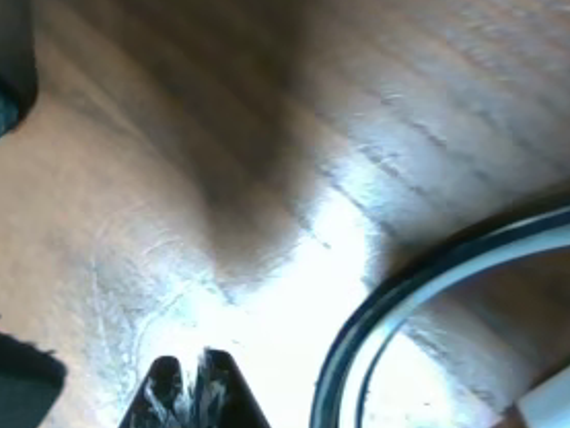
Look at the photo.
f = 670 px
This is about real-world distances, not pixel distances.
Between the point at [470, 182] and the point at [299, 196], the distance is 0.030 meters.
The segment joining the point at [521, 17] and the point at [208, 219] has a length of 0.067 meters.
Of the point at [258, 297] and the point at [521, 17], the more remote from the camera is the point at [258, 297].
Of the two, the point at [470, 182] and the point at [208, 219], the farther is the point at [208, 219].
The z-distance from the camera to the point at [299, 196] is 0.128 meters.
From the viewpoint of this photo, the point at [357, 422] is 0.130 meters away.
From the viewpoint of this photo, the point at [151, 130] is 0.140 meters away.
